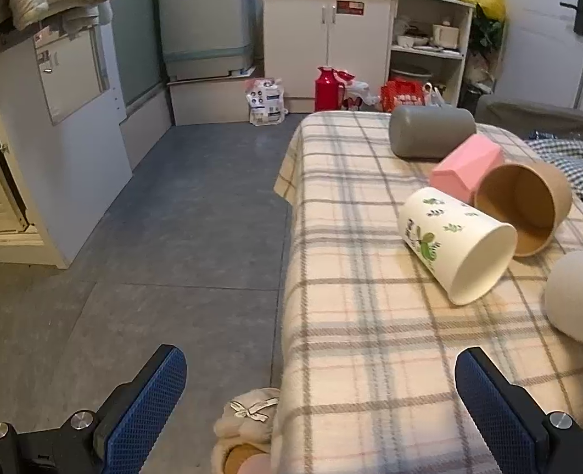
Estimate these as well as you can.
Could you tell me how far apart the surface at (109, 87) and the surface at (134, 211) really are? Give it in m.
0.555m

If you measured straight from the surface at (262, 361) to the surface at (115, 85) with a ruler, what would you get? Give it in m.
1.285m

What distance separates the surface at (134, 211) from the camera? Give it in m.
1.221m

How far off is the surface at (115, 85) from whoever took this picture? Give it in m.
1.236m

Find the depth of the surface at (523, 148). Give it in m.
0.459m

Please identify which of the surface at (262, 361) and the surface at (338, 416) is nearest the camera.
the surface at (338, 416)

